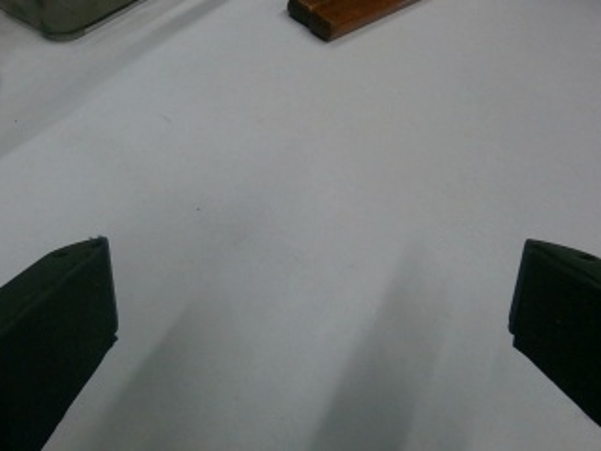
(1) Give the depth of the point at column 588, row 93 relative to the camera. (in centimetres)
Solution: about 23.0 centimetres
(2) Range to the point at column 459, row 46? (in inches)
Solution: about 9.2 inches
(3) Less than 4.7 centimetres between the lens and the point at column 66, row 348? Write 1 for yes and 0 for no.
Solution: 0
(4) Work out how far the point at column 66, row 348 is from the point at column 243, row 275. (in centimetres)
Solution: about 6.6 centimetres
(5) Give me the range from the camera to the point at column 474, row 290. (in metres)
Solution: about 0.143 metres
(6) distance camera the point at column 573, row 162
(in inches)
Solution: about 7.6 inches
